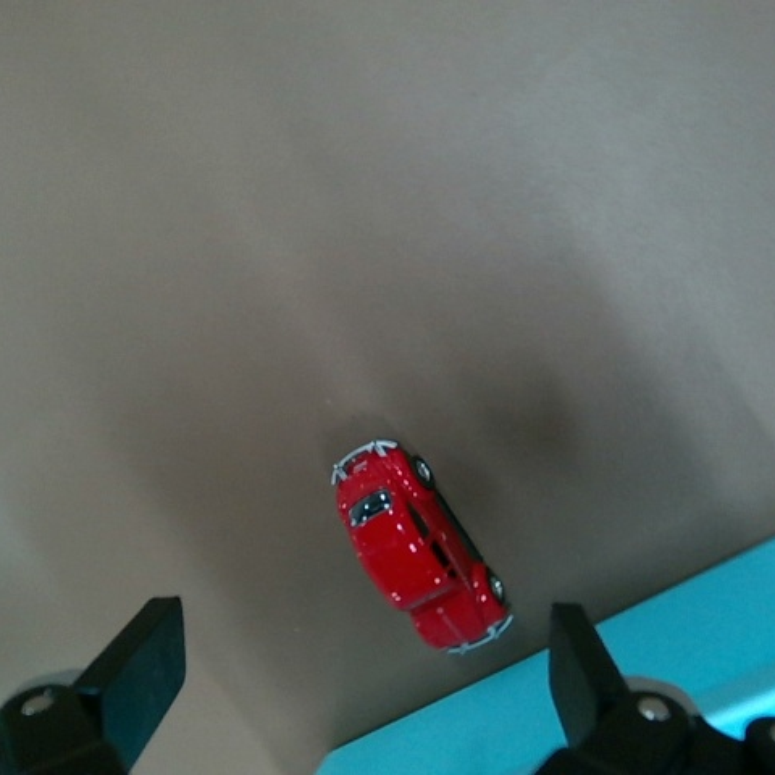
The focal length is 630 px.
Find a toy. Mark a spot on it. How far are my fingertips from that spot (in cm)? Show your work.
Where the fingertips would meet: pixel (372, 617), depth ≈ 16.4 cm
Toy: pixel (415, 549), depth ≈ 28.5 cm
Ahead = object depth − fingertip depth = 28.5 − 16.4 = 12.1 cm
Right of the fingertips ≈ 1.2 cm
Down from the fingertips ≈ 1.3 cm
Total distance = √(ahead² + right² + down²) = √(12.1² + 1.2² + 1.3²) = 12.2 cm
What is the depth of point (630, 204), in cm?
27.6
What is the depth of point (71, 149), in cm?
32.5
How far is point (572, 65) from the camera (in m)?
0.268
